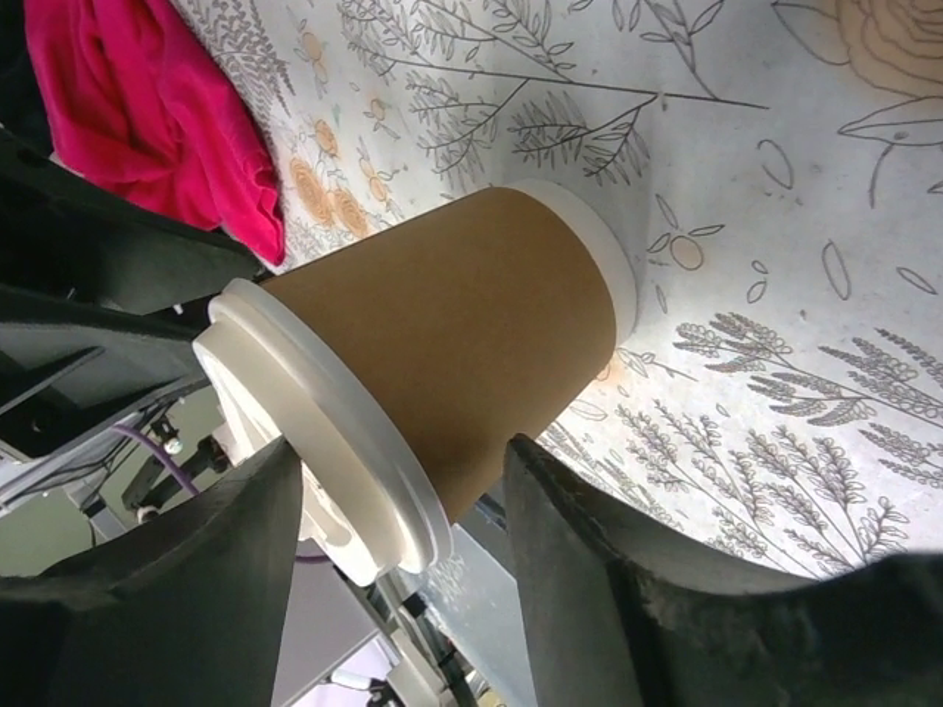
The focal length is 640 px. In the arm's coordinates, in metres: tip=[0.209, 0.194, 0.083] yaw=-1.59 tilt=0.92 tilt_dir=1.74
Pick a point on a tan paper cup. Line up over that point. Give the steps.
Tan paper cup: pixel (454, 323)
Spot straight below the gripper: (570, 319)
Error right in the image ≈ -0.010 m
Error up in the image ≈ 0.016 m
Image right, in the arm's axes = (cos(yaw), sin(yaw)) = (cos(-1.59), sin(-1.59)) = (-0.019, -1.000)
Image up, in the arm's axes = (-sin(yaw), cos(yaw)) = (1.000, -0.019)
Move = error right × image right + error up × image up = -0.010 × (-0.019, -1.000) + 0.016 × (1.000, -0.019) = (0.016, 0.010) m
Target = tip + move = (0.209, 0.194) + (0.016, 0.010) = (0.225, 0.204) m
Length of the move = √(0.016² + 0.010²) = 0.019 m
Lined up before the move (within 0.02 m)? 0.019 < 0.02, so yes
